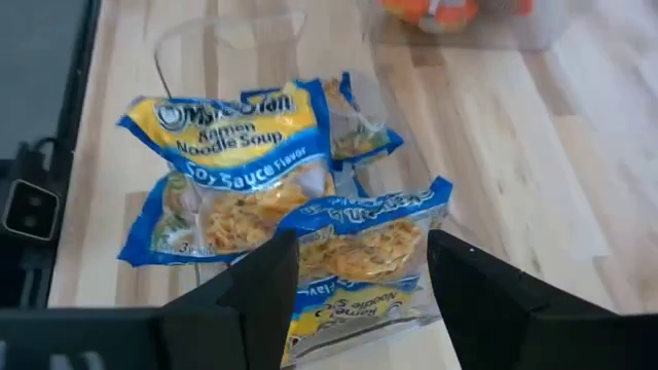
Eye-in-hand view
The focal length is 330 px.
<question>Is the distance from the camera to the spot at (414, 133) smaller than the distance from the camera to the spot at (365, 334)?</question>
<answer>no</answer>
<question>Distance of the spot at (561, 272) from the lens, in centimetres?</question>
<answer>about 27.9 centimetres</answer>
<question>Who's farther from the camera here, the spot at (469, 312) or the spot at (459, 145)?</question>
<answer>the spot at (459, 145)</answer>
